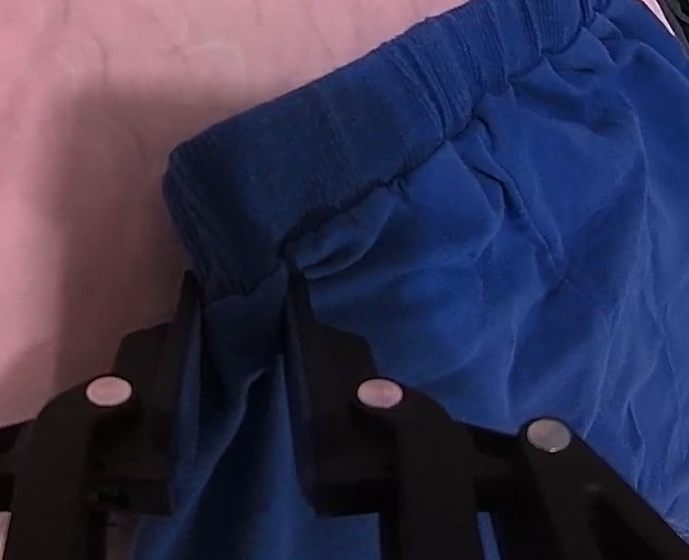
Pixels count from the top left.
1. Given point <177, 458> and point <319, 101>, return the one farther from the camera.
point <319, 101>
2. Given point <443, 337> and point <81, 282>, return the one farther from the camera.
point <443, 337>
3. How far is point <392, 123> from where the picture was taken, in mm?
140 millimetres
4. Estimate the distance from the camera to point <324, 79>. Report lengths in mm.
131 millimetres
5. Between point <33, 47> and point <443, 337>, what's the distance, in mm?
131 millimetres
6. What distance separates point <33, 47> from the camera, in mm?
113 millimetres
7. Please give distance of point <177, 458> from point <392, 123>. Report lengths in mm.
99 millimetres
